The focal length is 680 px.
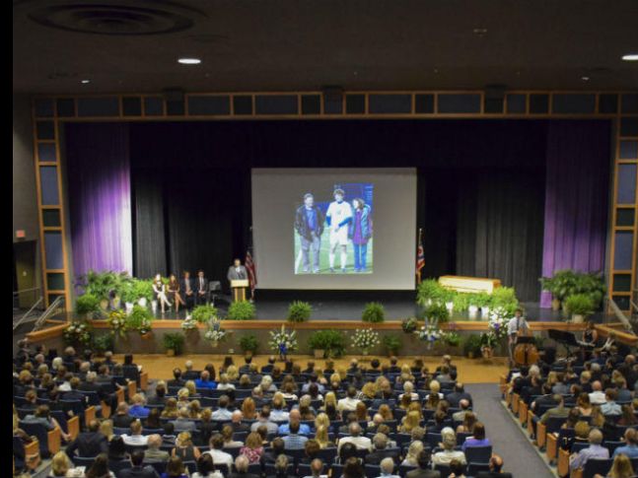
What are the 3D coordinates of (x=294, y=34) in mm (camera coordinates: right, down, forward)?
(-336, -2803, 9265)

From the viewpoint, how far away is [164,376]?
1435 centimetres

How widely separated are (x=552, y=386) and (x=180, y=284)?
415 inches

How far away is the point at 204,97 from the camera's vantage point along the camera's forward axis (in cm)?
1706

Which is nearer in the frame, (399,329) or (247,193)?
(399,329)

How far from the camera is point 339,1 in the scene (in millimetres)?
7302

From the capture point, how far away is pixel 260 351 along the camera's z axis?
16090mm

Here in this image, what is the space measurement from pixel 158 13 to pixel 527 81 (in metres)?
9.78

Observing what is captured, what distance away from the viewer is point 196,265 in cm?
1979

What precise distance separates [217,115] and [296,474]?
1135cm

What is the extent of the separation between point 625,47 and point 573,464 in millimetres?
6467

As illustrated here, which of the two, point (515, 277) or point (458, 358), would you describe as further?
point (515, 277)

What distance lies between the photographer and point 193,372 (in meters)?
11.7

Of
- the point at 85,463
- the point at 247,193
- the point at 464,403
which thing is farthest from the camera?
the point at 247,193

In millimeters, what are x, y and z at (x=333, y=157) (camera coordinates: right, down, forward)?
(392, -2166, 17918)

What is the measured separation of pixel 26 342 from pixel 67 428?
386cm

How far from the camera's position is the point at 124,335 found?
636 inches

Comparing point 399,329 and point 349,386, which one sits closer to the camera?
point 349,386

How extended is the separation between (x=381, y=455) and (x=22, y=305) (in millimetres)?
13644

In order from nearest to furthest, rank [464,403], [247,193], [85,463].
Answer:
[85,463] → [464,403] → [247,193]

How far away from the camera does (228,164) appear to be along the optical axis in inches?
712

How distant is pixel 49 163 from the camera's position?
17866 millimetres

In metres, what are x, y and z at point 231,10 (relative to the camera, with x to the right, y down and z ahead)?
(-1.00, -2.61, 7.75)
